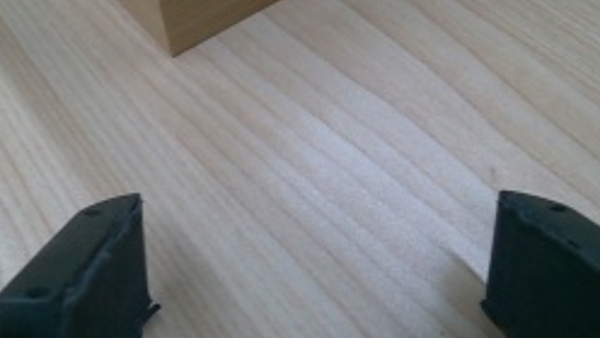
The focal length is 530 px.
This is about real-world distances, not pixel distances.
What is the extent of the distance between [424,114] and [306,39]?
3.7cm

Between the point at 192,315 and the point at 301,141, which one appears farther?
the point at 301,141

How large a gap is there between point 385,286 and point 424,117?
0.146ft

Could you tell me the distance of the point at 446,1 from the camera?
0.493 feet

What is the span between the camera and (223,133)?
12.4cm

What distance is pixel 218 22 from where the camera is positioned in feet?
0.451

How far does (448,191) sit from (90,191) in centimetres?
7.9

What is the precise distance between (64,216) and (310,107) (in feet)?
0.203

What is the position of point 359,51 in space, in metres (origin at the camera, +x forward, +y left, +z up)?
(0.139, -0.015, 0.030)

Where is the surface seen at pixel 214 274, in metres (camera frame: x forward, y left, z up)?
(0.106, 0.018, -0.021)

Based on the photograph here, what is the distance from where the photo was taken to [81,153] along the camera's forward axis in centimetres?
11.9

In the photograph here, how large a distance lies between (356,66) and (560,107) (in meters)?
0.051

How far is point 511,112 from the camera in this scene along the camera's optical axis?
13.1 cm

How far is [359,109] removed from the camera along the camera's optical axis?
5.08 inches

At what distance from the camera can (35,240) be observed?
10.8 centimetres

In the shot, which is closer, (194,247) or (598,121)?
(194,247)

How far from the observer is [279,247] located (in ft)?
0.359

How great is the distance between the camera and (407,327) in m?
0.102

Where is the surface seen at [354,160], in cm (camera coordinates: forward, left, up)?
(12.1, -1.2, 0.2)

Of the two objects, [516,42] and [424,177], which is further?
[516,42]
